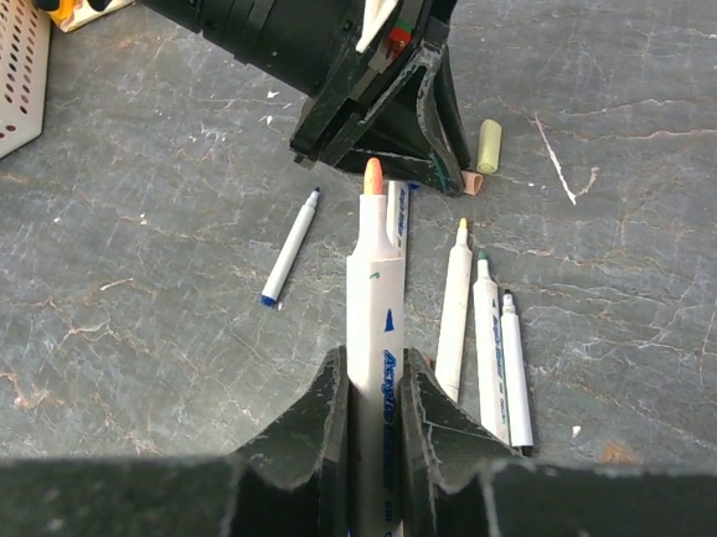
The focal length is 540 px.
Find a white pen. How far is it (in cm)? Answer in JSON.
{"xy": [272, 290], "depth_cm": 34.0}
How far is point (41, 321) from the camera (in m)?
0.43
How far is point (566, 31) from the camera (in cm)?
33.5
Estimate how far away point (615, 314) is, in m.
0.26
